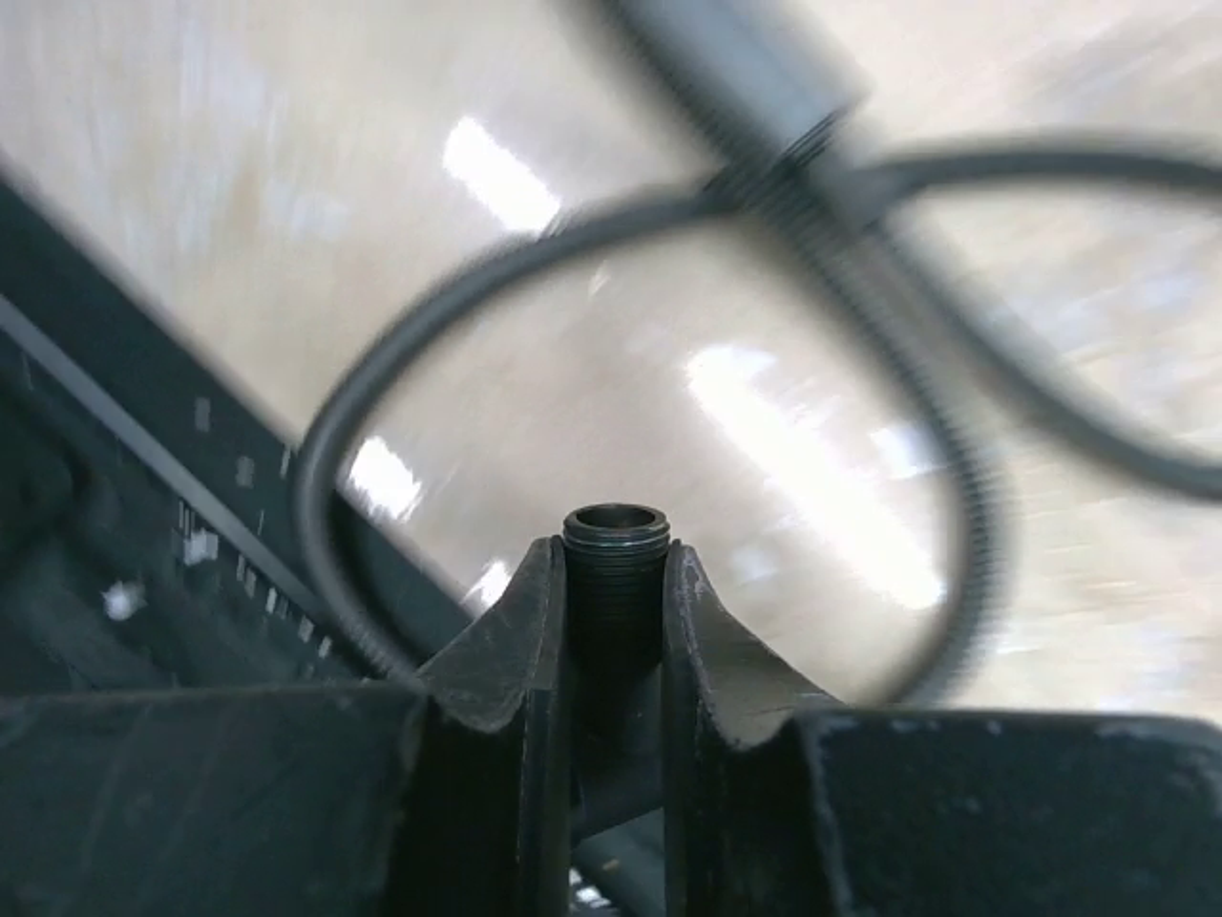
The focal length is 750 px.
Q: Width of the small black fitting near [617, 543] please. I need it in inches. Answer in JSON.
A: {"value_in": 0.5}
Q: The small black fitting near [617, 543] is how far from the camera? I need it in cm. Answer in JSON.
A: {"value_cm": 12.5}
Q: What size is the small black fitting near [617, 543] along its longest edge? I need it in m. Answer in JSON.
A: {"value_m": 0.032}
